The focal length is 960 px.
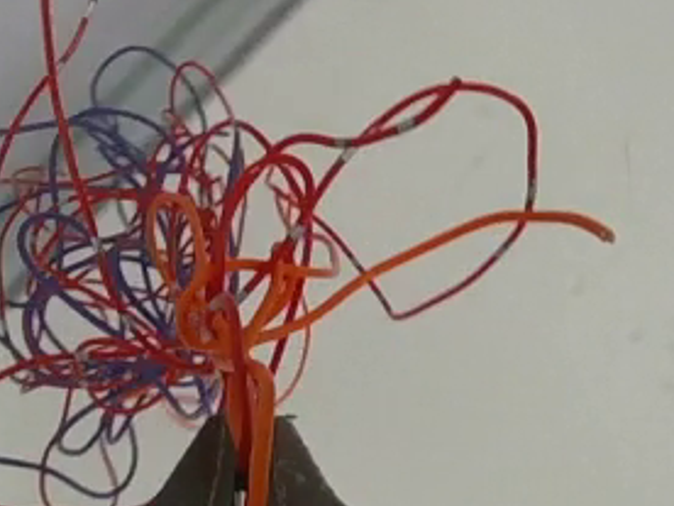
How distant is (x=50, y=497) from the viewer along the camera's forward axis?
414 mm

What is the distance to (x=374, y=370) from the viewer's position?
0.452 meters

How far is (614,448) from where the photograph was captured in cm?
46.1

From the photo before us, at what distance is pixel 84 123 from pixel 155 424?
0.153 m

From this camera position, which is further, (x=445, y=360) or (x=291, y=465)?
(x=445, y=360)

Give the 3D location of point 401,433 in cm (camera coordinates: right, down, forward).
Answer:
(3.0, 8.5, 44.7)

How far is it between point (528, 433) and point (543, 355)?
3.8cm

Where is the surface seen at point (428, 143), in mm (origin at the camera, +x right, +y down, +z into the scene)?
(44, -53, 484)

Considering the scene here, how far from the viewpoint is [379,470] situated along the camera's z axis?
17.37 inches

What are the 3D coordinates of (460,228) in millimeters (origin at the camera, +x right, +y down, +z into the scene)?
(59, -11, 473)

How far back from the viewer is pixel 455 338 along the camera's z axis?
462 millimetres

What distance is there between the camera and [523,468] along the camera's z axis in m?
0.452

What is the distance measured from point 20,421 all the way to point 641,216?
12.47 inches

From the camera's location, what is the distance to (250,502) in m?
0.104

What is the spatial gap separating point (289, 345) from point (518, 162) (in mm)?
148

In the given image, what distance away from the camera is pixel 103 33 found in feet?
1.513

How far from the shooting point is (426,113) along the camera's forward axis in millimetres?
486

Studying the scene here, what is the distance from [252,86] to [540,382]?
20.0 centimetres

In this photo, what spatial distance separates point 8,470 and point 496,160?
0.277 m
